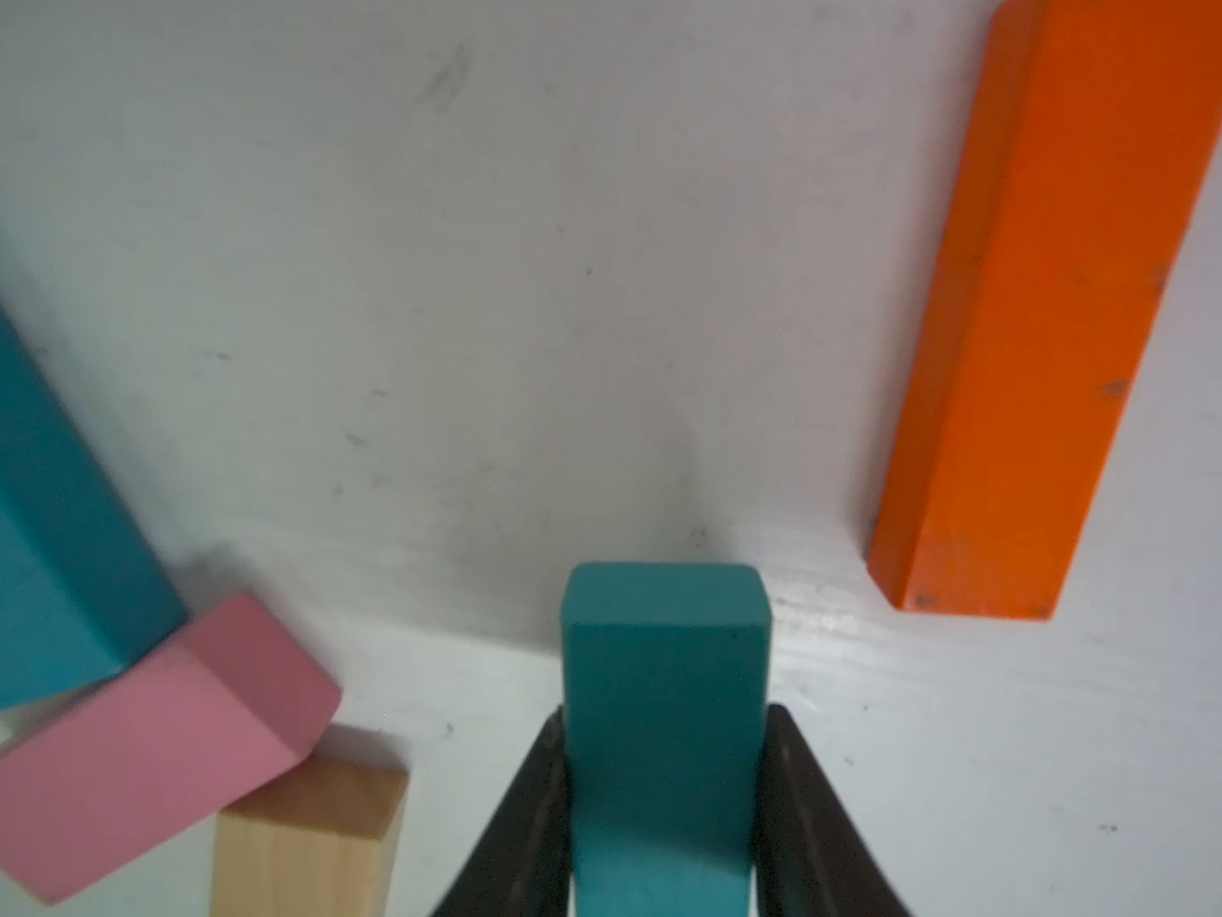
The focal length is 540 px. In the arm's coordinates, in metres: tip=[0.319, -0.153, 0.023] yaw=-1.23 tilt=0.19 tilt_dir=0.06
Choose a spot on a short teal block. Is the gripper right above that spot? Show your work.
Short teal block: pixel (662, 687)
Spot straight below the gripper: (672, 732)
Gap right in the picture ≈ -0.002 m
Gap up in the picture ≈ 0.021 m
Picture right, in the arm's axes = (cos(yaw), sin(yaw)) = (cos(-1.23), sin(-1.23)) = (0.334, -0.942)
Picture up, in the arm's axes = (-sin(yaw), cos(yaw)) = (0.942, 0.334)
Move = gap right × picture right + gap up × picture up = -0.002 × (0.334, -0.942) + 0.021 × (0.942, 0.334) = (0.019, 0.009) m
New position = tip + move = (0.319, -0.153) + (0.019, 0.009) = (0.338, -0.144) m
Length of the move = √(0.019² + 0.009²) = 0.021 m
Lined up (within 0.02 m)? 0.021 ≥ 0.02, so no
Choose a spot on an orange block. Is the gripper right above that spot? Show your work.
Orange block: pixel (1060, 302)
Spot straight below the gripper: (672, 732)
Gap right in the picture ≈ 0.057 m
Gap up in the picture ≈ 0.069 m
Picture right, in the arm's axes = (cos(yaw), sin(yaw)) = (cos(-1.23), sin(-1.23)) = (0.334, -0.942)
Picture up, in the arm's axes = (-sin(yaw), cos(yaw)) = (0.942, 0.334)
Move = gap right × picture right + gap up × picture up = 0.057 × (0.334, -0.942) + 0.069 × (0.942, 0.334) = (0.084, -0.031) m
New position = tip + move = (0.319, -0.153) + (0.084, -0.031) = (0.403, -0.184) m
Length of the move = √(0.084² + (-0.031)²) = 0.090 m
Lined up (within 0.02 m)? 0.090 ≥ 0.02, so no
